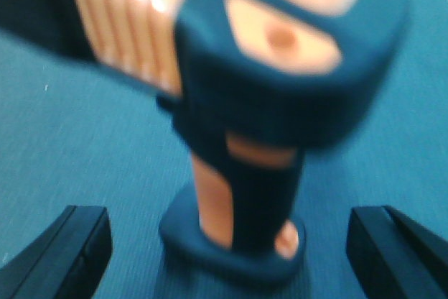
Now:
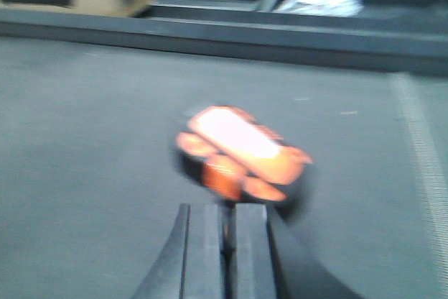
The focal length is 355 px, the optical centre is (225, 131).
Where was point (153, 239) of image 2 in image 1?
[58, 178]
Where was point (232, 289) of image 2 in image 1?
moved
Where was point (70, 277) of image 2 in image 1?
out of view
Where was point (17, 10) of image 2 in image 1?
out of view
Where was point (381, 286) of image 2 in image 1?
[430, 191]
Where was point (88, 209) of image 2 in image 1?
out of view
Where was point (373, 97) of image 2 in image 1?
out of view
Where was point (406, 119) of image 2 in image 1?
out of view
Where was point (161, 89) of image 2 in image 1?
out of view
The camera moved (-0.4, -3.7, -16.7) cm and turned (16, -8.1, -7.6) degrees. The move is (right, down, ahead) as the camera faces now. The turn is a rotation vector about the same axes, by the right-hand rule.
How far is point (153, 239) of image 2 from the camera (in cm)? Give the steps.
Same point in image 1: (58, 178)
Lens distortion: small
Without the rotation = (58, 178) rotated by (-16, 8.1, 7.6) degrees = (96, 259)
Shift in x = 96 − 153 = -57 px
Pixels from centre = 96 − 225 = -129 px
Depth = (focal length × move right − pixels from centre × move ahead) / shift = (355 × (-0.4) − (-129) × (-16.7)) / (-57) = (-142 − 2154.3) / (-57) = -2296.3 / (-57) = 40.3 cm
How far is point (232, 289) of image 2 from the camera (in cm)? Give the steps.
Same point in image 1: it moved, so can't triangulate
Depth ≈ 8.6 cm
